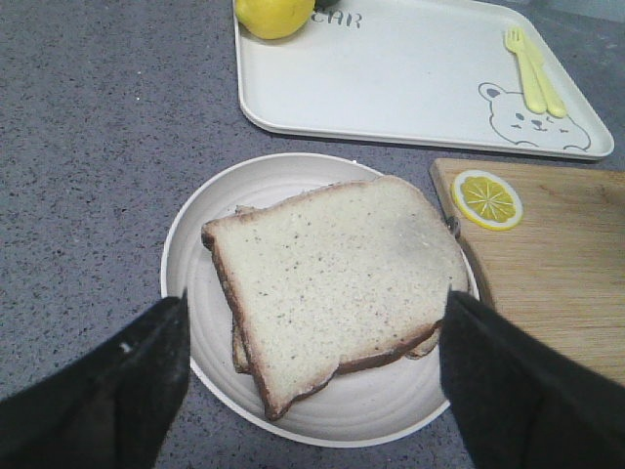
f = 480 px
Q1. How far away does pixel (x=562, y=297) sit from the point where this was shot?
A1. 34.3 cm

Q2. How far away does pixel (x=596, y=319) sit from the point where this was shot?
A2. 33.8 cm

Q3. How far away does pixel (x=312, y=367) sit from the point where this was shot?
A3. 24.2 cm

Q4. How far away does pixel (x=561, y=241) sit from the point where this was shot?
A4. 37.8 cm

Q5. How far away does pixel (x=105, y=153) sit from the point where this was shot?
A5. 34.2 cm

Q6. How far away does pixel (x=275, y=368) sit from the point where this was shot?
A6. 23.8 cm

Q7. Could you tell me how far apart pixel (x=561, y=241) and pixel (x=562, y=297) really are?
A7. 5.4 cm

